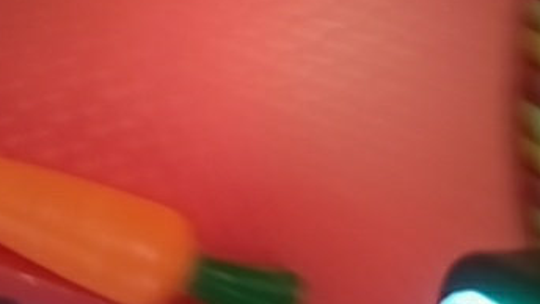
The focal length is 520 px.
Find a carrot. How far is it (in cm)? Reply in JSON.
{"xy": [118, 243], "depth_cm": 12.8}
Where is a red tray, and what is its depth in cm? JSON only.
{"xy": [255, 32], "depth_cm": 15.6}
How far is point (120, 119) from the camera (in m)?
0.152
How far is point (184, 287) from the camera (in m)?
0.134
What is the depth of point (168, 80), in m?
0.154
